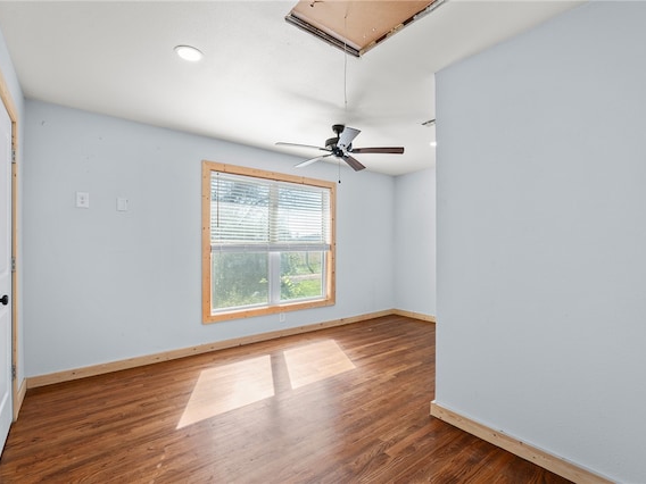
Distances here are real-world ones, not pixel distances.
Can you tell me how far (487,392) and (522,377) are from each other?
271 mm

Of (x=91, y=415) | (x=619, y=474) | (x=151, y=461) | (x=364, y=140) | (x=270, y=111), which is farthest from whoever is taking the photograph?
(x=364, y=140)

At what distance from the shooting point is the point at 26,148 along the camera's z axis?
302cm

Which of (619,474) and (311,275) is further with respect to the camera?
(311,275)

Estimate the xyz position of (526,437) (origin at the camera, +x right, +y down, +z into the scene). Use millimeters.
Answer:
(1208, 1166, 1946)

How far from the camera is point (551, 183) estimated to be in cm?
184

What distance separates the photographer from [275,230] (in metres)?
4.59

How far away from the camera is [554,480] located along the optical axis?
1.75 meters

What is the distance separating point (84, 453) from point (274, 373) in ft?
5.03

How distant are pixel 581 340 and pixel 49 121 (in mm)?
4397

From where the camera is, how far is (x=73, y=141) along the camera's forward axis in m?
3.20

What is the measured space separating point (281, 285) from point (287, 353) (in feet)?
3.60

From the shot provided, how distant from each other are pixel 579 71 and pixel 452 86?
2.58 feet

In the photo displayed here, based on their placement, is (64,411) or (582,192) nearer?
(582,192)

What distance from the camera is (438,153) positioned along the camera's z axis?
2.42 metres

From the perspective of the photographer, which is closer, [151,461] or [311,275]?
[151,461]

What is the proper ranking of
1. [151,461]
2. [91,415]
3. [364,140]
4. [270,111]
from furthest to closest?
[364,140]
[270,111]
[91,415]
[151,461]

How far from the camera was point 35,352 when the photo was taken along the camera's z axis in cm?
304

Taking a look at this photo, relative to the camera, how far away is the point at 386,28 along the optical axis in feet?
6.55

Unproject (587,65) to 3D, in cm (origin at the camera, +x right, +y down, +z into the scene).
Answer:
(139, -93, 171)

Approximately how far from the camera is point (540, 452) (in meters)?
1.86

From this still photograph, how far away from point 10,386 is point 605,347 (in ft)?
12.2

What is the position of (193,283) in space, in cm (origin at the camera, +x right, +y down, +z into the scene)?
(-147, 47, 387)
